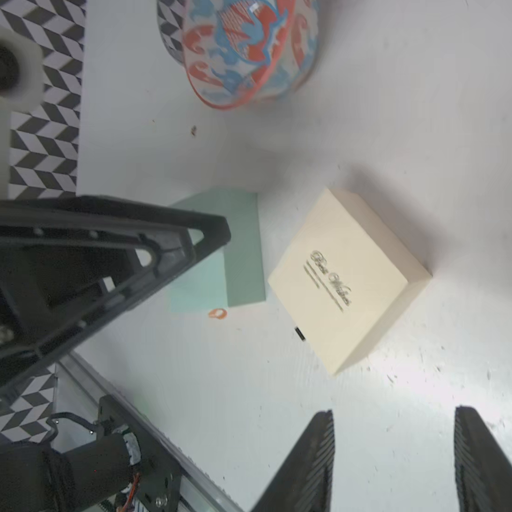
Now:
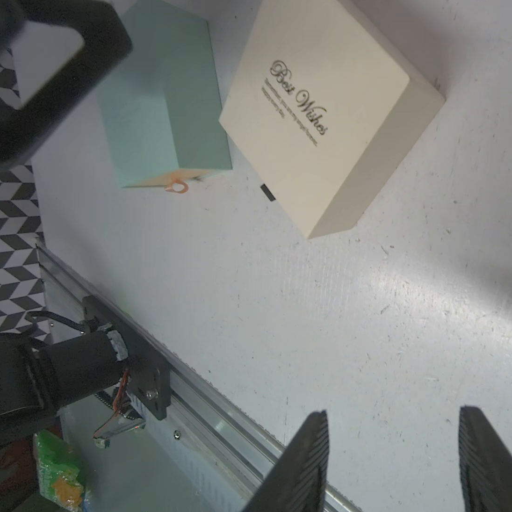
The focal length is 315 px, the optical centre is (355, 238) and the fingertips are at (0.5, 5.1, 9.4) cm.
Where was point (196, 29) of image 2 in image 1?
[247, 200]
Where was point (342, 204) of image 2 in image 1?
[358, 348]
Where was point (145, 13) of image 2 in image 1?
[214, 196]
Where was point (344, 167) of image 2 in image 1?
[363, 329]
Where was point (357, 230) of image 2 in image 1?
[368, 360]
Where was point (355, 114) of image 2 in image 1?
[371, 295]
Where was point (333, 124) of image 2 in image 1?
[355, 301]
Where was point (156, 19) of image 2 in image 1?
[222, 199]
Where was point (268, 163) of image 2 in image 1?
[304, 316]
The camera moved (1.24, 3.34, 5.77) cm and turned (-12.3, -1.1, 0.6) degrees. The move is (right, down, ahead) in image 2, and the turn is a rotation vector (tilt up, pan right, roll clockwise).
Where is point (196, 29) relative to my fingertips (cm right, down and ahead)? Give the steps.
Match in image 1: (247, 200)
Lens distortion: small, but non-square pixels can throw off triangulation
Estimated depth ≈ 19.4 cm
Right of the camera ≈ -9.9 cm
Down from the camera ≈ -12.1 cm
Offset = (right, down, depth) - fingertips = (-9.9, -12.1, 19.4) - (0.5, 5.1, 9.4) = (-10.4, -17.2, 10.0) cm
Between the fingers? no
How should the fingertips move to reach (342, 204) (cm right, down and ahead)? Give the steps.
Match in image 1: (358, 348)
Lens distortion: small, but non-square pixels can throw off triangulation
Estimated depth ≈ 14.1 cm
Right of the camera = (x - centre x) × depth / focal length = (342 - 355) × 14.1 / 315 = -0.6 cm
Down from the camera = (y - centre y) × depth / focal length = (204 - 238) × 14.1 / 315 = -1.5 cm
Offset = (right, down, depth) - fingertips = (-0.6, -1.5, 14.1) - (0.5, 5.1, 9.4) = (-1.1, -6.6, 4.7) cm
Between the fingers? no
